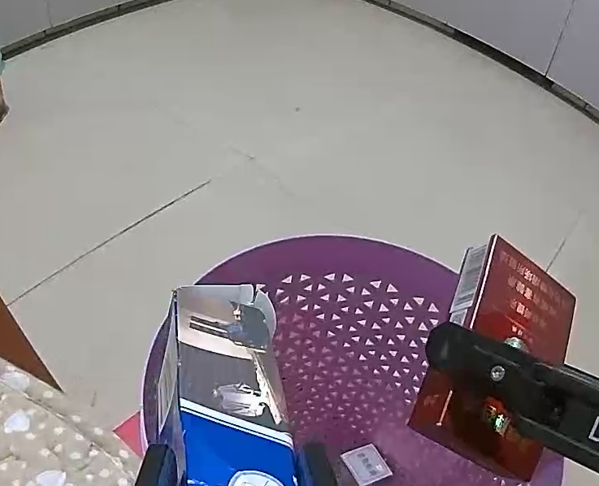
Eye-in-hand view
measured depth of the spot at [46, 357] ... 0.660 meters
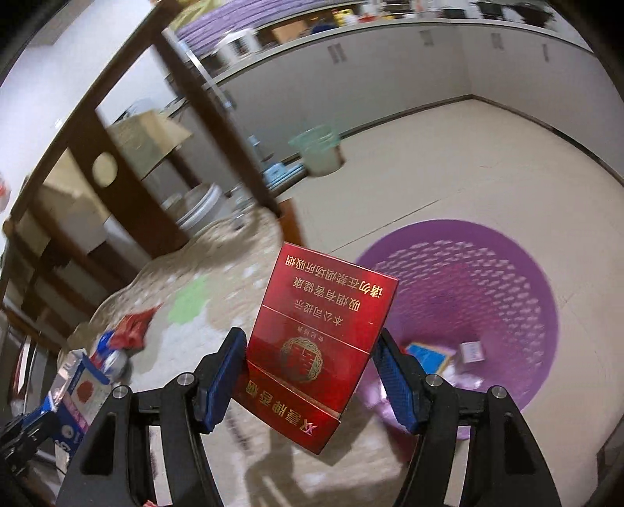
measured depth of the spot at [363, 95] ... 1.236 meters
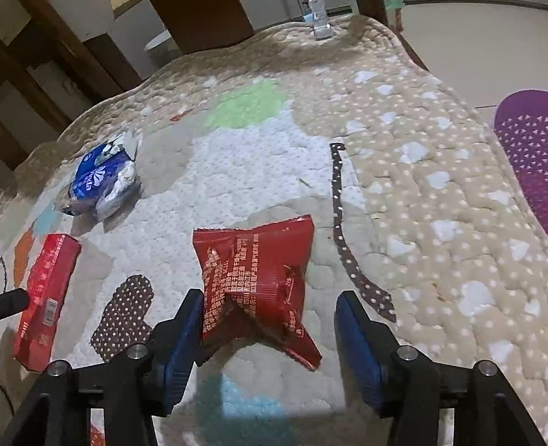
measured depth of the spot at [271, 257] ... 0.131 meters
